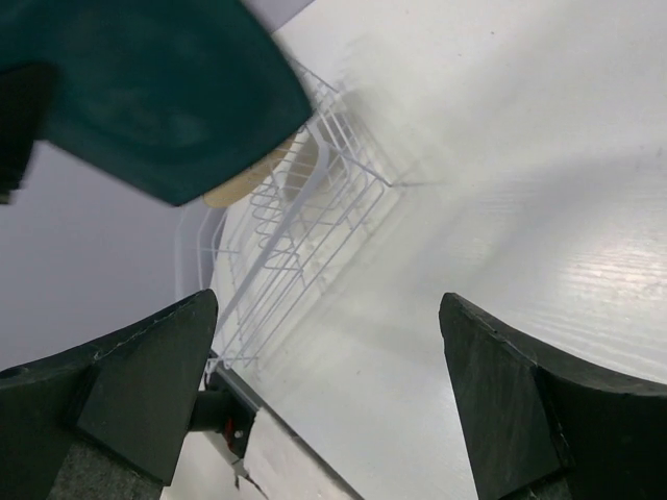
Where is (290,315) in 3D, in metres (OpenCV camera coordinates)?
(-0.074, 0.096, 0.589)

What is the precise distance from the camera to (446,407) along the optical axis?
34.4cm

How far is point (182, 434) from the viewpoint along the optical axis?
0.391 ft

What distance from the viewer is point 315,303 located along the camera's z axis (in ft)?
1.78

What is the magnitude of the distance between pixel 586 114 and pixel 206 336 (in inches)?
12.01

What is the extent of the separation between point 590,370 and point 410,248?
0.34 m

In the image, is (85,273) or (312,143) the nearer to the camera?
(312,143)

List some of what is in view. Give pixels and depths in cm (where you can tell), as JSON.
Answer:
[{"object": "teal plate", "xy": [157, 94], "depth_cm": 27.3}, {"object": "wire rack", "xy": [303, 230]}, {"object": "cream plate", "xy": [255, 177]}]

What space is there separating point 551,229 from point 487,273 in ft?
0.20

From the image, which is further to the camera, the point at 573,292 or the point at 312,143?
the point at 312,143

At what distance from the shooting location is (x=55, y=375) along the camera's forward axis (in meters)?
0.07

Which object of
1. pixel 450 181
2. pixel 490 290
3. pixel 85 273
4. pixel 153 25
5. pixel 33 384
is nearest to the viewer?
pixel 33 384

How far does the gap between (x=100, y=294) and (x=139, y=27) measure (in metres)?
0.74

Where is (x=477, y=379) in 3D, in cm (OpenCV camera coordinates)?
(3.5, 3.4, 10.5)

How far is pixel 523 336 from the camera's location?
3.87 inches

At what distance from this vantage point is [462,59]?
0.41 metres

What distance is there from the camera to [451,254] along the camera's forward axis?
0.37m

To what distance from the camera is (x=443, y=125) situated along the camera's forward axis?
1.367 ft
